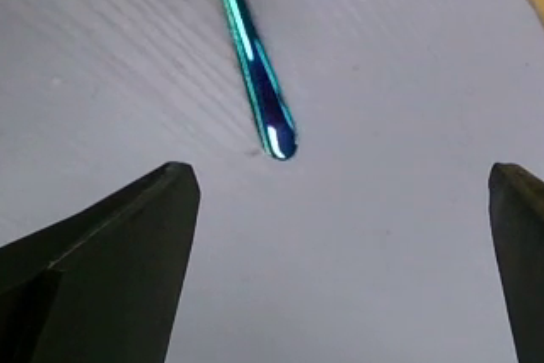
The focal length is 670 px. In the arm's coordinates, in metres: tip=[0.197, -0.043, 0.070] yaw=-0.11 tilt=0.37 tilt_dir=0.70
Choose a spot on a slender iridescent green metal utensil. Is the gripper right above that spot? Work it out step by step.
Slender iridescent green metal utensil: at (275, 119)
Going straight down, the gripper lands at: (290, 39)
Gap right in the image ~ -0.008 m
Gap up in the image ~ -0.028 m
Image right, in the arm's axes = (cos(yaw), sin(yaw)) = (cos(-0.11), sin(-0.11)) = (0.994, -0.110)
Image up, in the arm's axes = (-sin(yaw), cos(yaw)) = (0.110, 0.994)
Move = gap right * image right + gap up * image up = -0.008 * (0.994, -0.110) + (-0.028) * (0.110, 0.994) = (-0.011, -0.027) m
Goal = tip + move = (0.197, -0.043) + (-0.011, -0.027) = (0.186, -0.070) m
Distance to move = sqrt((-0.011)**2 + (-0.027)**2) = 0.029 m
Lined up (within 0.02 m)? 0.029 >= 0.02, so no
